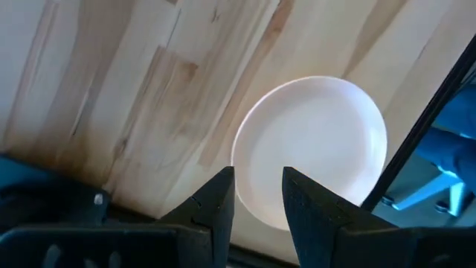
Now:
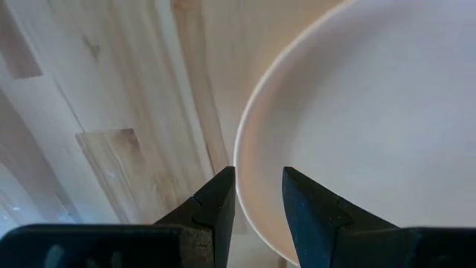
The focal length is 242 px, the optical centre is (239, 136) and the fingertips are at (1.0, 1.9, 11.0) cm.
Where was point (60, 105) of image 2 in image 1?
[168, 25]
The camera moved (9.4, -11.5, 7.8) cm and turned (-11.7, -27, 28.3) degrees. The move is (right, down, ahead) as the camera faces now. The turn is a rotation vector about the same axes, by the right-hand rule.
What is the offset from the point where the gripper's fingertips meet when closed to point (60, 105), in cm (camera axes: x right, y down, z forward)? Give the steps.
Same point in image 1: (168, 25)
Lens distortion: small
Corrected for the turn = (168, 25) rotated by (11.7, 27, -28.3) degrees = (221, -6)
Parallax in x = 221 - 60 = 161 px
Pixels from centre = 221 - 239 = -18 px
Depth = (focal length × move right - pixels from centre × move ahead) / parallax = (242 × 9.4 - (-18) × 7.8) / 161 = (2274.8 - (-140.4)) / 161 = 2415.2 / 161 = 15.0 cm
Right of the camera ≈ -11.3 cm
Down from the camera ≈ -1.9 cm
From the fingertips = (right, down, depth) - fingertips = (-11.3, -1.9, 15.0) - (1.0, 1.9, 11.0) = (-12.3, -3.8, 4.0) cm
Is that point where the fingertips would close? no
